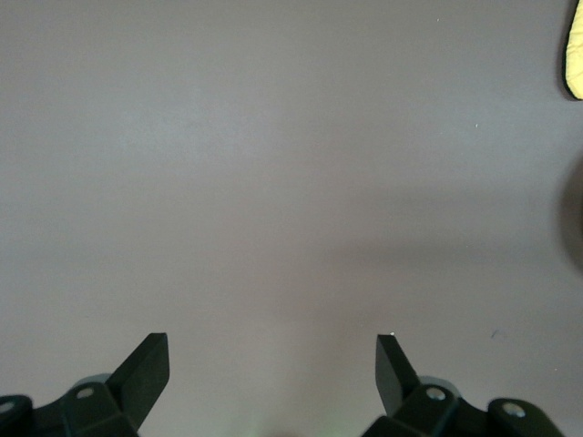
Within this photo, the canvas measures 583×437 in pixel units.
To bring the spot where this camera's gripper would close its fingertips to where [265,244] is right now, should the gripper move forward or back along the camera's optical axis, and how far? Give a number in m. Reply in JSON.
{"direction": "forward", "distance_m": 0.464}

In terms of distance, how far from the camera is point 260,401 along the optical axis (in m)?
0.69

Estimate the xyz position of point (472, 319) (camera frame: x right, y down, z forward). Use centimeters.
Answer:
(32.7, 17.8, 64.4)

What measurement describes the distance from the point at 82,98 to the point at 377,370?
65.2 cm

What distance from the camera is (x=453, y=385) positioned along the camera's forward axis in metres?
0.67

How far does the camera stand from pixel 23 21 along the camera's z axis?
0.57m

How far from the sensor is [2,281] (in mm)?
655

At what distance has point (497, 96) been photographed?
1.887 feet

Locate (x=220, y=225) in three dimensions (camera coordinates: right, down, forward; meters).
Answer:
(-0.130, 0.005, 0.624)

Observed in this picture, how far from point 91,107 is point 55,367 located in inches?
19.75

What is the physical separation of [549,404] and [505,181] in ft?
1.45

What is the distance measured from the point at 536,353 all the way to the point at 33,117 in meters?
1.00

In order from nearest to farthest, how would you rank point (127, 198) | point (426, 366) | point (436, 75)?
point (436, 75) < point (127, 198) < point (426, 366)

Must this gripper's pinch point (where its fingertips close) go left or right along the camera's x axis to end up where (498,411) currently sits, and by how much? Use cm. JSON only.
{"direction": "right", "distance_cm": 6.7}

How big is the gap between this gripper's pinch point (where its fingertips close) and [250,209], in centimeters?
46.6

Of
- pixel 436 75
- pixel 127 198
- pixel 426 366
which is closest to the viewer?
pixel 436 75

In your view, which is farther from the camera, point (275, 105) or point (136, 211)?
point (136, 211)

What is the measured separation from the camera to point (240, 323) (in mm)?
657

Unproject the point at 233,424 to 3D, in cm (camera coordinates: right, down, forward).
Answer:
(-12.1, 40.1, 69.5)

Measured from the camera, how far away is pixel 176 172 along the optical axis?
0.61 m

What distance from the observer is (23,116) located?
1.971 ft

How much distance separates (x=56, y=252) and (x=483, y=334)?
31.57 inches

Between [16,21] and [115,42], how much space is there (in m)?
0.16

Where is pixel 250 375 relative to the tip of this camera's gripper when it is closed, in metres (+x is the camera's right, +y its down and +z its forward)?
(-0.073, 0.232, 0.511)

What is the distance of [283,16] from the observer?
0.56 m

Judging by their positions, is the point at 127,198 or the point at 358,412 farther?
the point at 358,412
